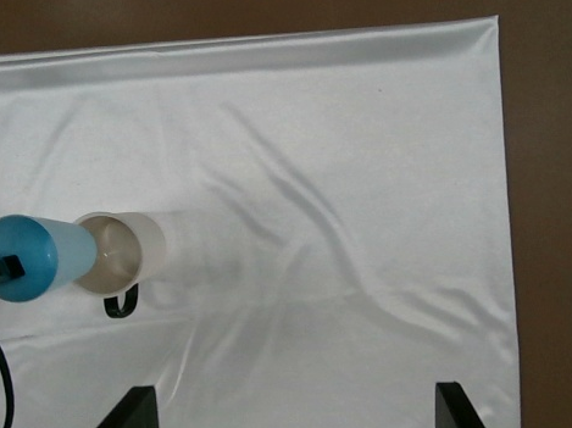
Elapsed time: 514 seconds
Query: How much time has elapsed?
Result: 514 seconds
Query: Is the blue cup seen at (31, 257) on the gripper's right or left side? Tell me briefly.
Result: Left, I think.
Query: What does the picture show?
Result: A white mug with a black handle and a blue cup-like object sit at the left of a shiny white cloth on a brown surface, with dark gripper tips at the bottom edge.
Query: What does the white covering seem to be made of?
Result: Shiny, satin-like fabric
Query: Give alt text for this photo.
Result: View from above of a white mug and a blue cup-like object on a wrinkled white cloth.
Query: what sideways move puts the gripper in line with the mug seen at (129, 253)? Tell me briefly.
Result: Close to 8.0 inches to the left.
